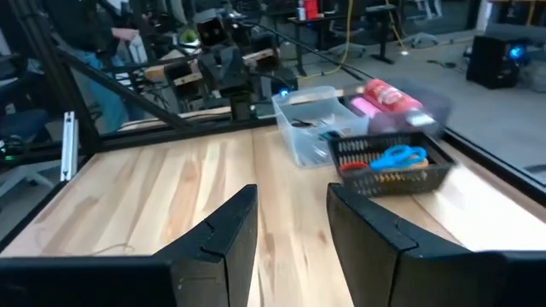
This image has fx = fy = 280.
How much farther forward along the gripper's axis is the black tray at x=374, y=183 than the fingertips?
Still 24.5 centimetres.

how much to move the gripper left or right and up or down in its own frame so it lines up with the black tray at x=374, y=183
The gripper should go 12.8 centimetres right and 11.9 centimetres down.

